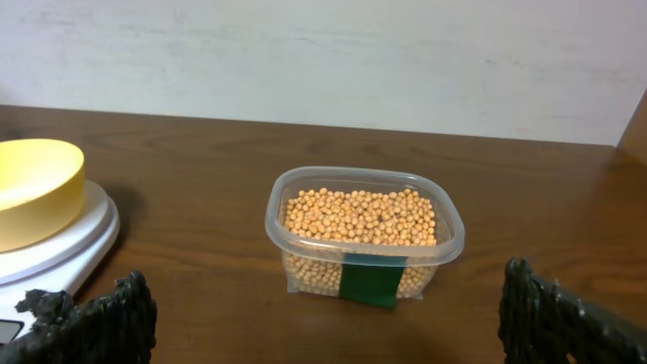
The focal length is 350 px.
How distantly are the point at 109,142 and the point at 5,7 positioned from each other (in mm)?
254

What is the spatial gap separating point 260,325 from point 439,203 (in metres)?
0.18

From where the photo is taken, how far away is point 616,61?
0.56 meters

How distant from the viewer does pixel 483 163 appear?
535 mm

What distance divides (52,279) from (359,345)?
243mm

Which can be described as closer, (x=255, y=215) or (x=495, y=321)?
(x=495, y=321)

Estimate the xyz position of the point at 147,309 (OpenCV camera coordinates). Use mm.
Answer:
(-47, 34, 92)

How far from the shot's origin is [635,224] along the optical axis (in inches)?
16.47

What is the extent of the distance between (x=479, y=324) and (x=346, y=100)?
0.41 metres

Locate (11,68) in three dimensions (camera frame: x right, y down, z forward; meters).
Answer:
(-0.508, -0.185, 0.556)

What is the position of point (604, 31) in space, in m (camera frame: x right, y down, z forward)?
(0.434, -0.232, 0.541)

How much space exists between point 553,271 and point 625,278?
0.07 meters

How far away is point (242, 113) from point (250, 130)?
0.04 meters

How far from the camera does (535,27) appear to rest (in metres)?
0.54

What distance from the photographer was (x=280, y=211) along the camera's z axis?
292 mm

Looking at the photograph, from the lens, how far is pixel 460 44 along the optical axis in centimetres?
55.1

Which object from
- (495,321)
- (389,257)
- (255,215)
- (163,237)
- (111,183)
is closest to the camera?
(389,257)

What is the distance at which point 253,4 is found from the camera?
51.9 centimetres

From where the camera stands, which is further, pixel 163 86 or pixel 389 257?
pixel 163 86

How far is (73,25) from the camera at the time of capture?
524 millimetres

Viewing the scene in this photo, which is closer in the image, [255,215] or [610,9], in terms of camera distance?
[255,215]

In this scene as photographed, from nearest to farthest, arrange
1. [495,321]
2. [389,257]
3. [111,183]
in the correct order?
[389,257] < [495,321] < [111,183]

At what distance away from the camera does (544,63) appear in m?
0.56
